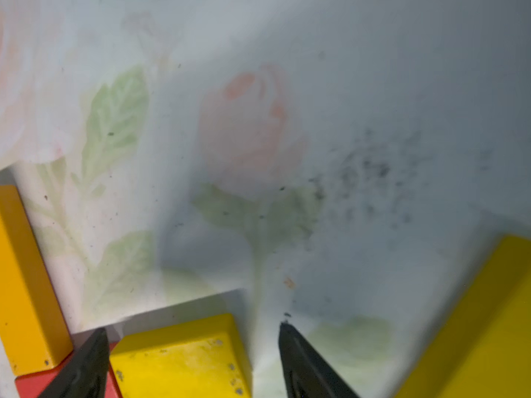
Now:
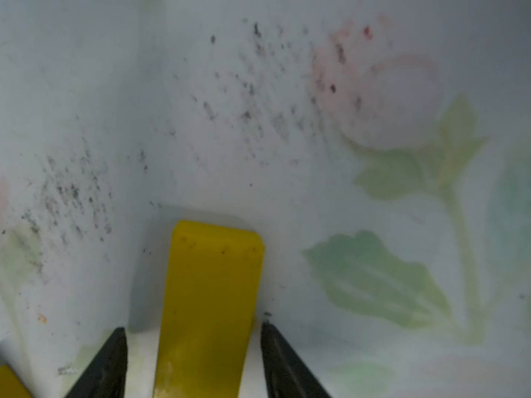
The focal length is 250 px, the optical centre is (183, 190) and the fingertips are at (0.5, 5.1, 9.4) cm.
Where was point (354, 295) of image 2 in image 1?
out of view
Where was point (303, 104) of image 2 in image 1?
out of view
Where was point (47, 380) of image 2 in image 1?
[266, 341]
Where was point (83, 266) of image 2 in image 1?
[360, 247]
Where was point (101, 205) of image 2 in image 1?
[409, 192]
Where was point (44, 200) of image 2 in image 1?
[343, 170]
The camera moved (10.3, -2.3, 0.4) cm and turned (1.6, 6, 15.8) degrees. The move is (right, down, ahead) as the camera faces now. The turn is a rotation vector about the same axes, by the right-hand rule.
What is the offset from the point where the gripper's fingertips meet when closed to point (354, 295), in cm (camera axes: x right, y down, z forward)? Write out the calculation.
Match in image 1: out of view, so can't triangulate
Depth by eye ≈ 9.0 cm
Right of the camera ≈ 6.2 cm
Down from the camera ≈ 3.5 cm
From the fingertips = (right, down, depth) - fingertips = (6.2, 3.5, 9.0) - (0.5, 5.1, 9.4) = (5.7, -1.6, -0.4) cm
If I closed now, would that point be between the fingertips? no
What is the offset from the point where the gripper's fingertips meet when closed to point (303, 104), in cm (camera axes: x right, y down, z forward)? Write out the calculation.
Match in image 1: out of view, so can't triangulate
Depth by eye ≈ 8.4 cm
Right of the camera ≈ 4.0 cm
Down from the camera ≈ -2.7 cm
From the fingertips = (right, down, depth) - fingertips = (4.0, -2.7, 8.4) - (0.5, 5.1, 9.4) = (3.5, -7.8, -1.0) cm
If I closed now, would that point be between the fingertips? no
